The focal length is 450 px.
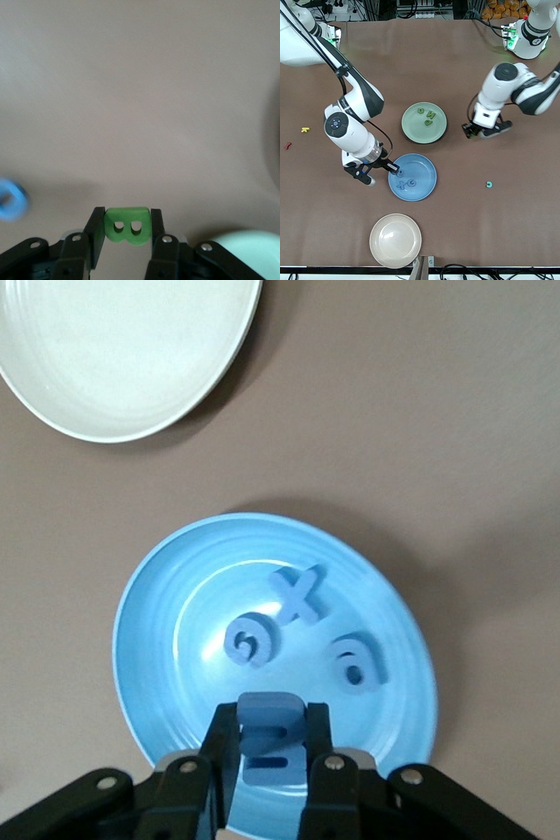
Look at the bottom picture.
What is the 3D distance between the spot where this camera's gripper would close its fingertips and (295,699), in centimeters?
2.0

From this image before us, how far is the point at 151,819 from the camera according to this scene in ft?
0.297

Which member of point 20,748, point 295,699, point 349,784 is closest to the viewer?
point 349,784

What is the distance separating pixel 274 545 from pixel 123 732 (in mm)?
192

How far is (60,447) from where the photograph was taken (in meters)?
0.308

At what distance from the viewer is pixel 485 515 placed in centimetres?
22.0

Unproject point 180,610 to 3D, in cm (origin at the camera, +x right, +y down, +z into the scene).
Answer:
(-6.2, 3.1, 28.3)

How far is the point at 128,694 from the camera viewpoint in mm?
289

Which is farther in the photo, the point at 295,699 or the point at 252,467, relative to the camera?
the point at 252,467

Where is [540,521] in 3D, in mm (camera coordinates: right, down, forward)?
(126, -18, 212)

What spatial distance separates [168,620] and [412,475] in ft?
0.557

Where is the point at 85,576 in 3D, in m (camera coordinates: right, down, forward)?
(-0.135, 0.012, 0.319)

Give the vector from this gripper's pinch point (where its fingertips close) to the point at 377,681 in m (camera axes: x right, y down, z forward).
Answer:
(0.055, 0.004, 0.075)

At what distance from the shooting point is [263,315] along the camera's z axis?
0.245 metres

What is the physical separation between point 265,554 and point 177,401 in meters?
0.103

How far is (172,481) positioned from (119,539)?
0.058 meters

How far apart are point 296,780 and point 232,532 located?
13.4 centimetres

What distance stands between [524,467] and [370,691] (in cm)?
13.8

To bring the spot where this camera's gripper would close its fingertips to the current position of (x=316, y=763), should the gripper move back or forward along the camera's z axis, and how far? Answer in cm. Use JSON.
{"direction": "back", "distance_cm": 4.8}

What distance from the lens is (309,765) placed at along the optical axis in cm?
12.2

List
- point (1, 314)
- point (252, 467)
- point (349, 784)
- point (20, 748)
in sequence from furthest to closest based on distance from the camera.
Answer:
point (20, 748), point (1, 314), point (252, 467), point (349, 784)

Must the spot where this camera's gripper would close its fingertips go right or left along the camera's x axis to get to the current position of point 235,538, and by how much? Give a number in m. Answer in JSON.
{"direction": "left", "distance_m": 0.022}

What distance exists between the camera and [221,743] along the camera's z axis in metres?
0.131

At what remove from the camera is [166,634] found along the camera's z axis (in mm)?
289

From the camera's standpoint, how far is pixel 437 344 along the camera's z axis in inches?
8.50

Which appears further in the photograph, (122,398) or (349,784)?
(122,398)

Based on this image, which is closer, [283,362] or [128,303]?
[283,362]
